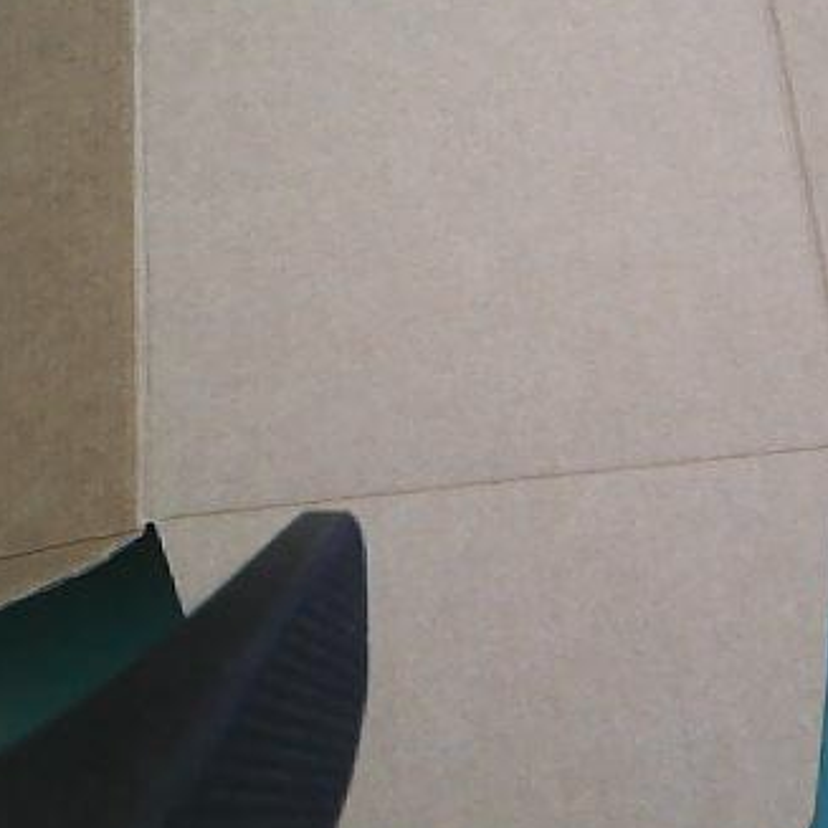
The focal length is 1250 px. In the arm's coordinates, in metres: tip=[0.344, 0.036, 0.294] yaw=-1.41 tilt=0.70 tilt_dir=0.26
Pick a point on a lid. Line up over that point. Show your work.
Lid: at (472, 158)
Where the gripper would land: (655, 671)
Offset right in the image ~ -0.054 m
Offset up in the image ~ 0.141 m
Image right, in the arm's axes = (cos(yaw), sin(yaw)) = (cos(-1.41), sin(-1.41)) = (0.160, -0.987)
Image up, in the arm's axes = (-sin(yaw), cos(yaw)) = (0.987, 0.160)
Move = offset right * image right + offset up * image up = -0.054 * (0.160, -0.987) + 0.141 * (0.987, 0.160) = (0.131, 0.076) m
New position = tip + move = (0.344, 0.036) + (0.131, 0.076) = (0.475, 0.112) m
Distance to move = sqrt(0.131**2 + 0.076**2) = 0.151 m
Lined up before the move (within 0.02 m)? 0.151 >= 0.02, so no
